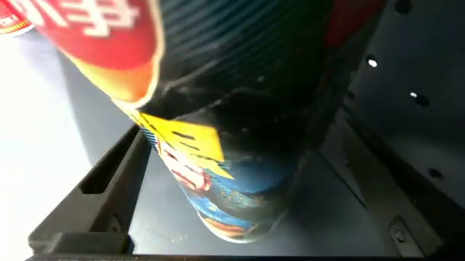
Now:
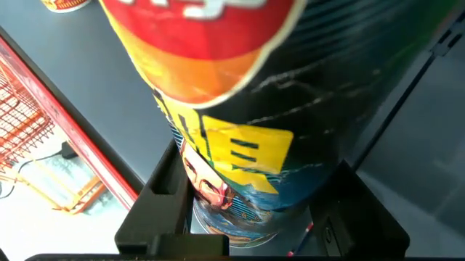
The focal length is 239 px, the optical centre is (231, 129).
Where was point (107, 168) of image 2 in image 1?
out of view
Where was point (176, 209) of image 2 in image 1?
on the gripper
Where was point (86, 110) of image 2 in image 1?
out of view
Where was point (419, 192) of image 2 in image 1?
out of view
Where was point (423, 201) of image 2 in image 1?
out of view
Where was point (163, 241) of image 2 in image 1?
on the gripper
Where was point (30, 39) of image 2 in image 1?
out of view
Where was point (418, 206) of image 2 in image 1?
out of view
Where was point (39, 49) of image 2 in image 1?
out of view
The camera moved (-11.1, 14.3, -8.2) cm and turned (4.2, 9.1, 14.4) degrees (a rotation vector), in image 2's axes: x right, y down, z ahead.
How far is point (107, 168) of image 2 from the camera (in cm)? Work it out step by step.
In image 1: out of view, so can't triangulate
Depth by eye ≈ 21.0 cm
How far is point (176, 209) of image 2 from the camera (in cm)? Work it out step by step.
In image 1: it moves with the camera, so can't triangulate
Depth by eye ≈ 7.8 cm
